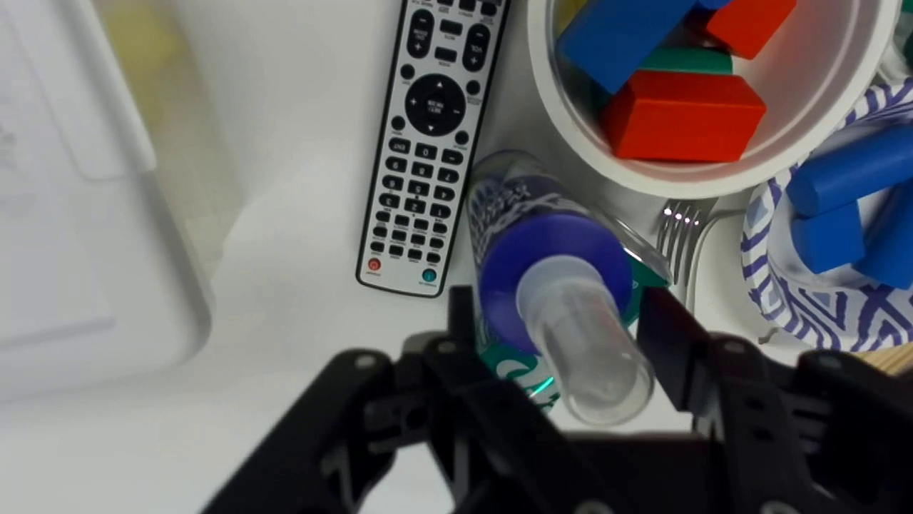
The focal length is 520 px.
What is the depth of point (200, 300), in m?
0.180
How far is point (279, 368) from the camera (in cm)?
32.9
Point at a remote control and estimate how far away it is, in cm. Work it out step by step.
Location: (448, 33)
Edges: (380, 132), (474, 150)
Apparent size = √((474 - 380)² + (150 - 132)²) = 96 px
Real size ≈ 4.9 cm
Distance from the camera = focal length × real size / apparent size = 520 × 4.9 / 96 = 26.5 cm
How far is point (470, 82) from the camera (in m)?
0.259
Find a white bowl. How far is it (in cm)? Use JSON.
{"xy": [809, 73], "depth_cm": 25.3}
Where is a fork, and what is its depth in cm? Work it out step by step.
Location: (686, 213)
Edges: (659, 225), (698, 241)
Apparent size = √((698 - 659)² + (241 - 225)²) = 42 px
Real size ≈ 2.6 cm
Distance from the camera = focal length × real size / apparent size = 520 × 2.6 / 42 = 32.2 cm
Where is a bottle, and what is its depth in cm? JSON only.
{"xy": [553, 268], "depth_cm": 16.1}
